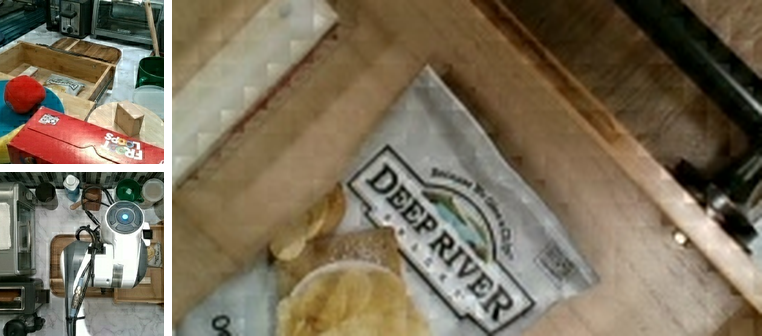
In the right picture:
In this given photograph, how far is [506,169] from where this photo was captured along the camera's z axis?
0.42m

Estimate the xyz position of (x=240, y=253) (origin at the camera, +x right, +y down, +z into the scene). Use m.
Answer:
(-0.111, 0.041, 0.458)

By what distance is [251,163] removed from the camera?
458 mm

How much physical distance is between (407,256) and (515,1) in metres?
0.14

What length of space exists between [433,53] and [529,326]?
140 mm

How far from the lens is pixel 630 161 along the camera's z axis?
345mm

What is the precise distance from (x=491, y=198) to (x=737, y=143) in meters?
0.12

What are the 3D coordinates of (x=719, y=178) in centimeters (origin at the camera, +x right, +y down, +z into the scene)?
(10.3, 0.4, 35.8)

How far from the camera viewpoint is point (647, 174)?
0.34 meters

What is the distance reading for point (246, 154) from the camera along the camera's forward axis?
45.9 centimetres

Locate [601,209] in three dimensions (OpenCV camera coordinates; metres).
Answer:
(0.065, 0.020, 0.428)

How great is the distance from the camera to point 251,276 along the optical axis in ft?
1.39

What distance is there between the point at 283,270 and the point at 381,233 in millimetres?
47

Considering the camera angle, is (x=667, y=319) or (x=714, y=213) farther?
(x=667, y=319)

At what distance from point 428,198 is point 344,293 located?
0.183ft

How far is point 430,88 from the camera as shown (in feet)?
1.41

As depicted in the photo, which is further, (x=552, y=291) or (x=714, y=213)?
(x=552, y=291)

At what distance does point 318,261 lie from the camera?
41.4 centimetres

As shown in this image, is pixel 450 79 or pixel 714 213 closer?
pixel 714 213

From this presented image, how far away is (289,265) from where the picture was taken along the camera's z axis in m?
0.42

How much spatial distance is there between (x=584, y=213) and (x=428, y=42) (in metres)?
0.11
